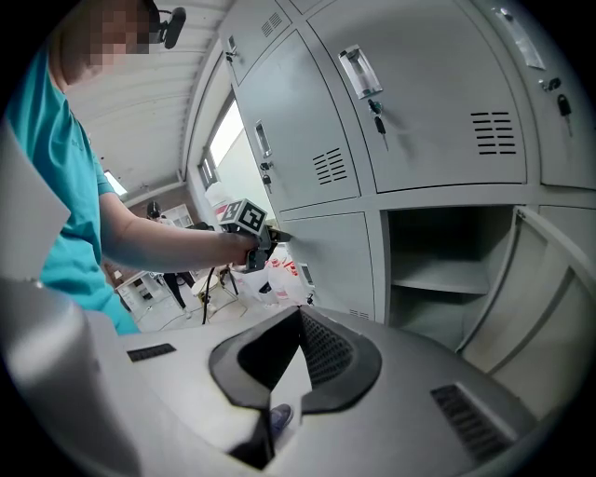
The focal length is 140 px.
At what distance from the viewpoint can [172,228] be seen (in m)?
0.211

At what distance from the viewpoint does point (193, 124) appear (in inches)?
63.21

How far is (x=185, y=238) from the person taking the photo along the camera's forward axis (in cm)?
22.1

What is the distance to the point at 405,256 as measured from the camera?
1.284 feet

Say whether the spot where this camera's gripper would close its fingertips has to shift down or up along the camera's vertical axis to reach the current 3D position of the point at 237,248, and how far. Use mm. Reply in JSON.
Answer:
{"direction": "up", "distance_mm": 30}

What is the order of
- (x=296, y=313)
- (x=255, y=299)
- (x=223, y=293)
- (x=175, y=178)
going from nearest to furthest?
1. (x=296, y=313)
2. (x=255, y=299)
3. (x=223, y=293)
4. (x=175, y=178)

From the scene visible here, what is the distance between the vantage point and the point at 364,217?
268 millimetres

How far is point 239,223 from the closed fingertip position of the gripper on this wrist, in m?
0.221

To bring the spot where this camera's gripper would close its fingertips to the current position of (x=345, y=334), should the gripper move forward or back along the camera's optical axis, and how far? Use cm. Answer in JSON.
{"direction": "back", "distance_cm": 4.0}

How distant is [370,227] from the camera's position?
0.269 metres

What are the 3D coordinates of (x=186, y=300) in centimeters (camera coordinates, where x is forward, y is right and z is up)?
(242.2, -247.3, -136.6)

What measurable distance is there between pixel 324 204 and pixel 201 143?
327.5cm

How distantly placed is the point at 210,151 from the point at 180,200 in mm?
2104

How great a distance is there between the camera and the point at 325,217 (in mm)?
333

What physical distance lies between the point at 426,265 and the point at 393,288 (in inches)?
5.83

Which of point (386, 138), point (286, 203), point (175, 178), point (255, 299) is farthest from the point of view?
point (175, 178)

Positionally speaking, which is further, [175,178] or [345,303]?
[175,178]

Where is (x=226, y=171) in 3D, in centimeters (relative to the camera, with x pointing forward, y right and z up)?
(221.9, -131.7, 118.1)

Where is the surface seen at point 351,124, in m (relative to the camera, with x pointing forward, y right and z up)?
(0.200, 0.090, 0.199)

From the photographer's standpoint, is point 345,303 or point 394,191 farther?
point 345,303

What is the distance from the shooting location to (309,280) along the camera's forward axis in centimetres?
50.6

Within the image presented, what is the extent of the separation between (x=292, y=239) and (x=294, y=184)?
7.11 inches

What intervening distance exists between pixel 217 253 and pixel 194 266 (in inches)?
2.15

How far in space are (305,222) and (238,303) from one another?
77.56 inches

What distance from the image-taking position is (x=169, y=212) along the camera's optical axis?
3.180m

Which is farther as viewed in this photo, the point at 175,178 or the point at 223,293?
the point at 175,178

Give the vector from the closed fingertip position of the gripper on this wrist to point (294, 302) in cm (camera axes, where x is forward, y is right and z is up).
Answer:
(100.9, -4.0, -48.8)
